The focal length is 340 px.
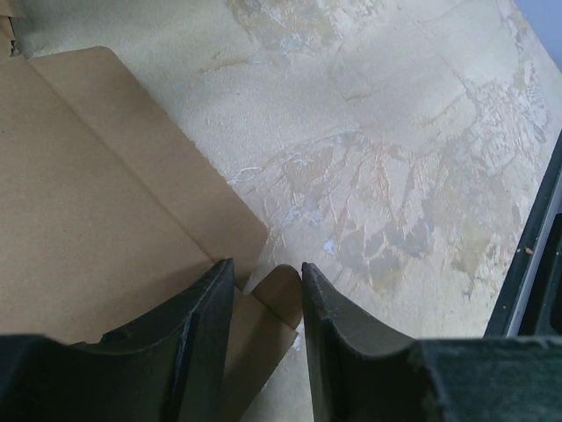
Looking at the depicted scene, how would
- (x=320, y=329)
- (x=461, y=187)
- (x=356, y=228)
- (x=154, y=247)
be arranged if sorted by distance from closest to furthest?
(x=320, y=329) → (x=154, y=247) → (x=356, y=228) → (x=461, y=187)

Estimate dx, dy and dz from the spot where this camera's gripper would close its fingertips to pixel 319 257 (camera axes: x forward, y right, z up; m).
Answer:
(0.032, 0.025, 0.002)

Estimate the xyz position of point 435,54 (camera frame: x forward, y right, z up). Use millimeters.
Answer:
(293, 128, 138)

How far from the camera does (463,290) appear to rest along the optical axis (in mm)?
228

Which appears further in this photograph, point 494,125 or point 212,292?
point 494,125

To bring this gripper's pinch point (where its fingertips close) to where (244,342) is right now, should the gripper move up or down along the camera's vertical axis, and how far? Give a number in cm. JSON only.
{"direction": "down", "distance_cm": 3.1}

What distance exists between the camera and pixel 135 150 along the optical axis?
0.146 m

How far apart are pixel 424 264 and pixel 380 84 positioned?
0.129 metres

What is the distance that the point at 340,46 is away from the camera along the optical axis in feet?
0.770

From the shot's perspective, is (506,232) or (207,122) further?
(506,232)

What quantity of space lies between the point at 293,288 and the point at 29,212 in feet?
0.366

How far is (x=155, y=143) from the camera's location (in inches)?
5.97

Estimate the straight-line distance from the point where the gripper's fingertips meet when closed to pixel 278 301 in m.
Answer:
0.021

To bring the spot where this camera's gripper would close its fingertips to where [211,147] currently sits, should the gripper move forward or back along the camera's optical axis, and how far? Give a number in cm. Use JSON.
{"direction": "forward", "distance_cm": 1.9}

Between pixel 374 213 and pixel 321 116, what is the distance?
6.7cm

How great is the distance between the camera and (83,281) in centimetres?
12.4

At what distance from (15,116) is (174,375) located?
4.78 inches

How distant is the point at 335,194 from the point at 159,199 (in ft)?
0.319

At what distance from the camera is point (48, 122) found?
0.132 m

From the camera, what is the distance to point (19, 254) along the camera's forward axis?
0.384ft

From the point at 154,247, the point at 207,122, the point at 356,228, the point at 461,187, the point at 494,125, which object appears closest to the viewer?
the point at 154,247

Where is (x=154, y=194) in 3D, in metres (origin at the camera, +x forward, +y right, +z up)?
(0.145, -0.056, 0.008)

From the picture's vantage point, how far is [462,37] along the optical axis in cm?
32.7

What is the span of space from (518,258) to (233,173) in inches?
9.71

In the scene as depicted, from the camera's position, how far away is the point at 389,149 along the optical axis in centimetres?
23.0

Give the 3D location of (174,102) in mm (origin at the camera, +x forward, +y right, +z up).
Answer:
(164, -54, 53)

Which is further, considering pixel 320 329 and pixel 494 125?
pixel 494 125
